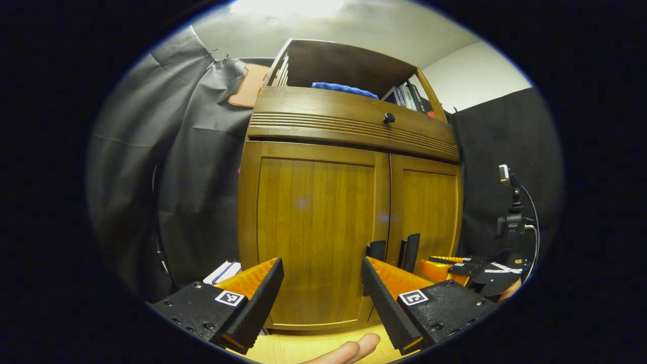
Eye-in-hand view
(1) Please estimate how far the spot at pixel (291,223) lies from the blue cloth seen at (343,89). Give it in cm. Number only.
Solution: 35.2
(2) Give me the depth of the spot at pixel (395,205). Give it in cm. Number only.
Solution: 28.2
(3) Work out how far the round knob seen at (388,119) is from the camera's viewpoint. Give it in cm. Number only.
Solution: 28.8
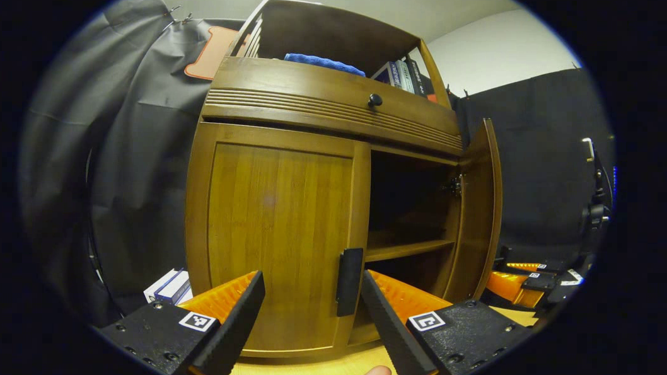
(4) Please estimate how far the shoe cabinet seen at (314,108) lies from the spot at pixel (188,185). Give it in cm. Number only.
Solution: 22.2
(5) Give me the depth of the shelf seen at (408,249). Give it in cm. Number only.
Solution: 37.7
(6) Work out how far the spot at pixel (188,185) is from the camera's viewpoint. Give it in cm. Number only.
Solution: 20.9
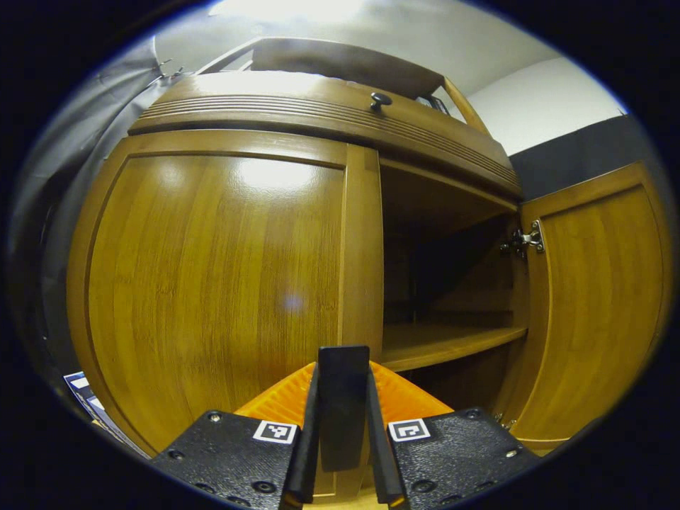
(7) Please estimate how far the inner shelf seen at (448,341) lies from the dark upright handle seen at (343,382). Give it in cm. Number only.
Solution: 19.8
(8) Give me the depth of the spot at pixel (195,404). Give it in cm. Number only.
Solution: 9.7
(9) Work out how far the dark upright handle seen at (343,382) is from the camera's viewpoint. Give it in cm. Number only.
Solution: 11.0
